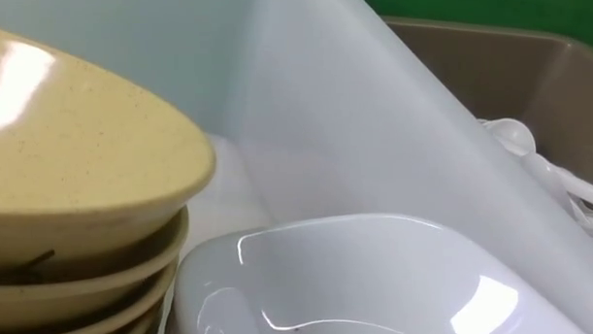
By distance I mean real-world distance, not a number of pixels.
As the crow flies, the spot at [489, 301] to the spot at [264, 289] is eight centimetres.
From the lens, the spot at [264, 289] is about twenty-nine centimetres away.
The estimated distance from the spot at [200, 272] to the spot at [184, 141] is five centimetres.
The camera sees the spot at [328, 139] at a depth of fifty-one centimetres.
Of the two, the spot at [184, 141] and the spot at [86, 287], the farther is the spot at [184, 141].
